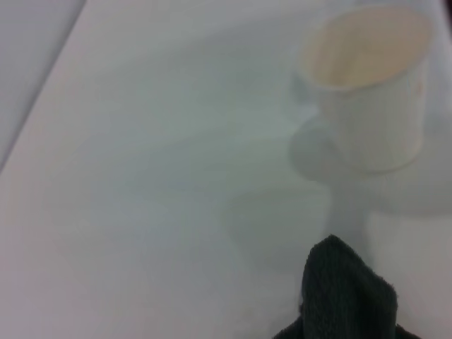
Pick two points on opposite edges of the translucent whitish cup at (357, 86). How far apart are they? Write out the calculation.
Real span ≈ 6.1 cm
Opposite edges: (311, 82), (425, 92)
Span in pixels = √((425 - 311)² + (92 - 82)²) = 114 px
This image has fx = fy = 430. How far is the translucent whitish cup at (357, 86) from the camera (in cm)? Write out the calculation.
Distance = focal length · real span / span in pixels = 430 · 6.1 / 114 = 23.0 cm
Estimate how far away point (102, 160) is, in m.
0.387
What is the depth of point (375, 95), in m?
0.219
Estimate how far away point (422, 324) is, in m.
0.211
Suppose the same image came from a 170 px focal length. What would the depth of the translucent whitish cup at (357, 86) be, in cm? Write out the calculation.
Distance = focal length · real span / span in pixels = 170 · 6.1 / 114 = 9.1 cm
